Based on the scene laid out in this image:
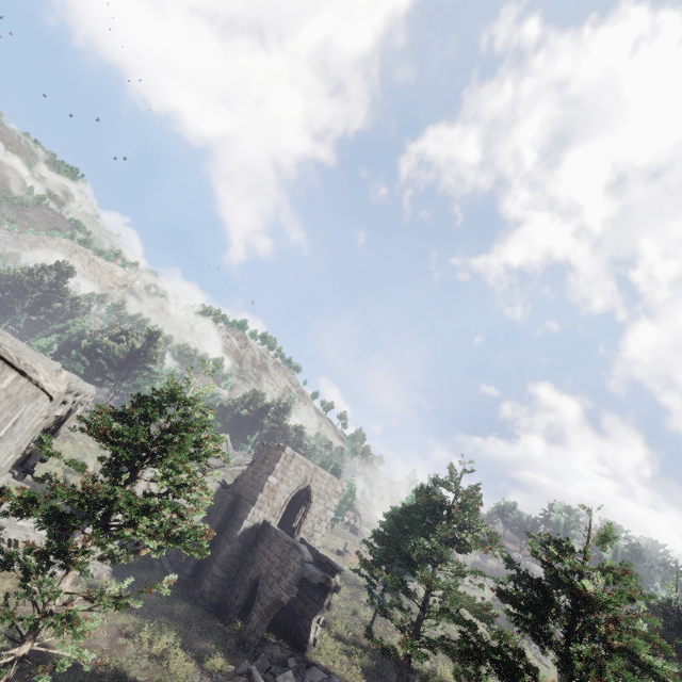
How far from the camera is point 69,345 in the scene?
55469 mm

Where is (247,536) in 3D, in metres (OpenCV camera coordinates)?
(-5.86, 12.28, 21.42)

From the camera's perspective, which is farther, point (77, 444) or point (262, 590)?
point (77, 444)

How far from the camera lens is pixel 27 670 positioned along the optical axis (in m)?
10.9

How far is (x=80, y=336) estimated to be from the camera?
189ft

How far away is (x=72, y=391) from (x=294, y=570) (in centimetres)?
1356

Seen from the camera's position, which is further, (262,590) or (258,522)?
(258,522)

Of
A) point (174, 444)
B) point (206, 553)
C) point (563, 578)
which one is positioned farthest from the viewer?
point (174, 444)

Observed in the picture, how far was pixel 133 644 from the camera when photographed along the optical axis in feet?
46.4

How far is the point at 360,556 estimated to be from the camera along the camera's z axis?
16125mm

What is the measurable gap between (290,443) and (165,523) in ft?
222

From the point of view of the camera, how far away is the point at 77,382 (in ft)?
30.9

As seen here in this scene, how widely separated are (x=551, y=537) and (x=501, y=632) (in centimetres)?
346

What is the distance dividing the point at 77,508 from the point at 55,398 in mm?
4065

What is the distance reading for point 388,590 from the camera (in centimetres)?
2211

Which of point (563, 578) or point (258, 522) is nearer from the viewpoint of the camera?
point (563, 578)

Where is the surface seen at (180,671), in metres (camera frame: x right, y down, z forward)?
(-6.18, 12.74, 13.13)

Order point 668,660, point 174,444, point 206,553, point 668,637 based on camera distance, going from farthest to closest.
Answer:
point 668,660
point 668,637
point 174,444
point 206,553

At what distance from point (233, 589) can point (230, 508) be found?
16.2 feet

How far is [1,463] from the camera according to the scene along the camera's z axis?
7.38 meters

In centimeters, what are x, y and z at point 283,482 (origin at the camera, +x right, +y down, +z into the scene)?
(-388, 962, 2323)

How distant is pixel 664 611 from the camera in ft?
56.4

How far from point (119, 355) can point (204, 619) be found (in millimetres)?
35439
